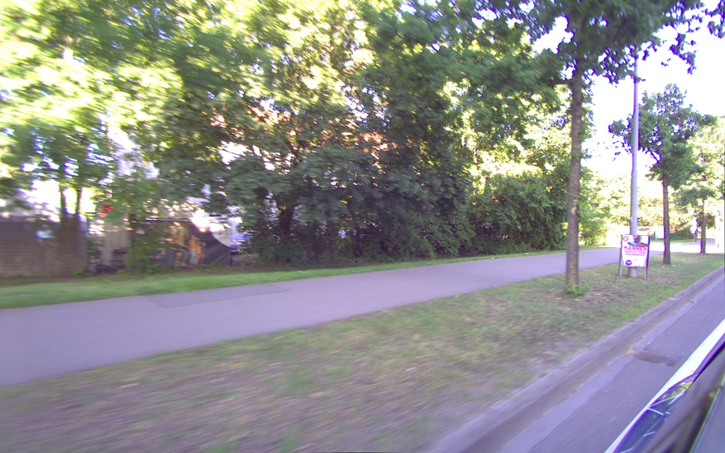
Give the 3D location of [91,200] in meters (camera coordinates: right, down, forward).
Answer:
(-6.45, -0.50, 9.07)

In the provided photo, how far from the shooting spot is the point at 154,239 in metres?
13.0

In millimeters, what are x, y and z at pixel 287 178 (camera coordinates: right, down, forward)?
(-1860, -1102, 9880)

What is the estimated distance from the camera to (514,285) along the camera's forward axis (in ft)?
27.2

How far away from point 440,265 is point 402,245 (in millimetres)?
5647

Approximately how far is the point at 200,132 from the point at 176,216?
802 centimetres

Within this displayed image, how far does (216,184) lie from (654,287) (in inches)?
422

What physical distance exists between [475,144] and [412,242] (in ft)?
26.6

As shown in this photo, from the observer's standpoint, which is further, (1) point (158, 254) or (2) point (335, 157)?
(1) point (158, 254)

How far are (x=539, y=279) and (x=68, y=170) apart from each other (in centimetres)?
1175

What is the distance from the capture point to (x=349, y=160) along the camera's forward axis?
10.6 m

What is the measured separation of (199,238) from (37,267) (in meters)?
4.82

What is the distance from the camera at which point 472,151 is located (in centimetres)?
2179

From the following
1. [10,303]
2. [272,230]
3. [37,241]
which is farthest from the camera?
[272,230]

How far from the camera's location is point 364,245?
18681 mm

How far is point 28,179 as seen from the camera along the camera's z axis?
32.3ft

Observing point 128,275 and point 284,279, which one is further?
point 128,275

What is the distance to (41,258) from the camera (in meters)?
11.5

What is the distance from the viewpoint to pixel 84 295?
236 inches

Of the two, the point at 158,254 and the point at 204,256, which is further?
the point at 204,256

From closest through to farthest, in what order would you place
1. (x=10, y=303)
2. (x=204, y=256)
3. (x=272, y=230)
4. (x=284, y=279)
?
(x=10, y=303) → (x=284, y=279) → (x=204, y=256) → (x=272, y=230)

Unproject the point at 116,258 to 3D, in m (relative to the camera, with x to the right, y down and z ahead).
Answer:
(-9.76, 1.42, 15.14)

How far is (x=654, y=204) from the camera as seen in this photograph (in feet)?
172
